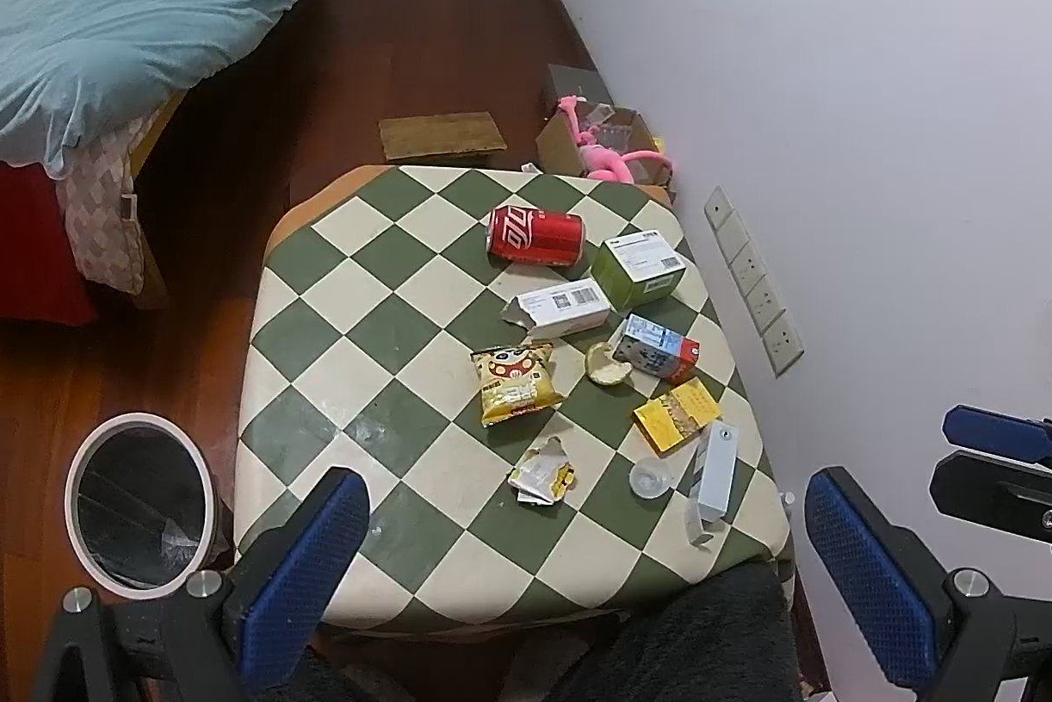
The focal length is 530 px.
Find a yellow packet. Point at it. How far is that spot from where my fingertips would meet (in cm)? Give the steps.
Where the fingertips would meet: pixel (586, 454), depth ≈ 13.1 cm
Yellow packet: pixel (677, 414), depth ≈ 58.0 cm
Ahead = object depth - fingertip depth = 58.0 - 13.1 = 44.9 cm
Right of the fingertips ≈ 10.2 cm
Down from the fingertips ≈ 7.5 cm
Total distance = sqrt(ahead^2 + right^2 + down^2) = sqrt(44.9^2 + 10.2^2 + 7.5^2) = 46.7 cm
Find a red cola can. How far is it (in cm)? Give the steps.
Location: (535, 235)
Edges: (487, 230), (584, 241)
Size in the image = sqrt((584 - 487)^2 + (241 - 230)^2) = 98 px
Actual size ≈ 11.7 cm
Depth = focal length * actual size / size in the image = 530 * 11.7 / 98 = 63.3 cm
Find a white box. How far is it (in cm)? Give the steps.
Location: (563, 311)
Edges: (513, 322), (607, 299)
Size in the image = sqrt((607 - 513)^2 + (322 - 299)^2) = 97 px
Actual size ≈ 11.2 cm
Depth = focal length * actual size / size in the image = 530 * 11.2 / 97 = 61.2 cm
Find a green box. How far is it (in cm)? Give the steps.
Location: (637, 270)
Edges: (624, 234), (651, 302)
Size in the image = sqrt((651 - 624)^2 + (302 - 234)^2) = 73 px
Actual size ≈ 9.0 cm
Depth = focal length * actual size / size in the image = 530 * 9.0 / 73 = 65.3 cm
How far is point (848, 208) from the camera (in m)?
0.821
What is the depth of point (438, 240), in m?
0.642
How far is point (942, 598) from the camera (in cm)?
6.6
